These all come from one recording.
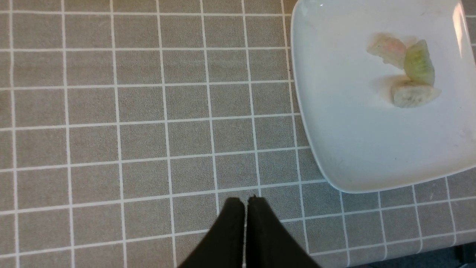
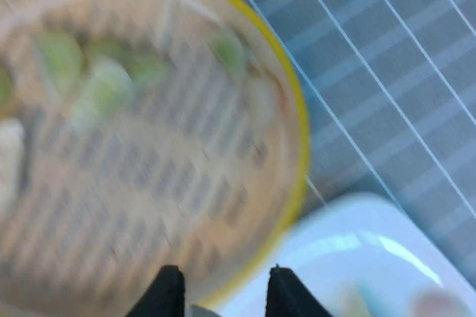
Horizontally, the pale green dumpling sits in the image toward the left.
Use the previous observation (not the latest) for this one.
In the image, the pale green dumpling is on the right.
